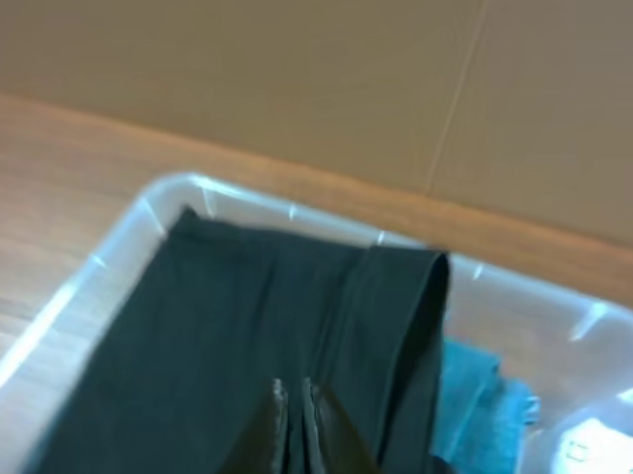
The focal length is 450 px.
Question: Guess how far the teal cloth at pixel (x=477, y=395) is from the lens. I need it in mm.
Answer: It's 217 mm away.

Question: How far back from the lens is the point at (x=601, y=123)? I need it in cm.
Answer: About 31.6 cm.

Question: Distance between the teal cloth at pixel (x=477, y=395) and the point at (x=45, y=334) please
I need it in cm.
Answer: 20.9 cm

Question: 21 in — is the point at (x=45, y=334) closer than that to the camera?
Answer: Yes

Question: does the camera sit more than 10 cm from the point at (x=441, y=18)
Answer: Yes

